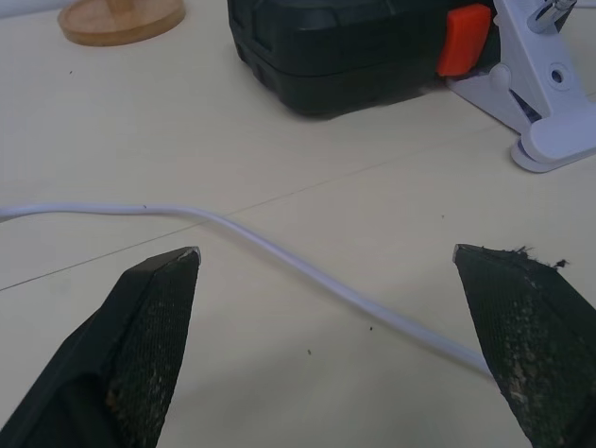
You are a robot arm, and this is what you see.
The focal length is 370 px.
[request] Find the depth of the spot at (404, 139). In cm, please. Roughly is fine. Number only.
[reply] 24
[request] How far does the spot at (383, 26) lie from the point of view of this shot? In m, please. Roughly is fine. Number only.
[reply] 0.23
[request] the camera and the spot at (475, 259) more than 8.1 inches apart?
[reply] No
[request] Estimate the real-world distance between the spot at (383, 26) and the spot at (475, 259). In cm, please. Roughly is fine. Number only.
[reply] 19
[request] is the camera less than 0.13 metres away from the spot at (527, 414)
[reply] Yes
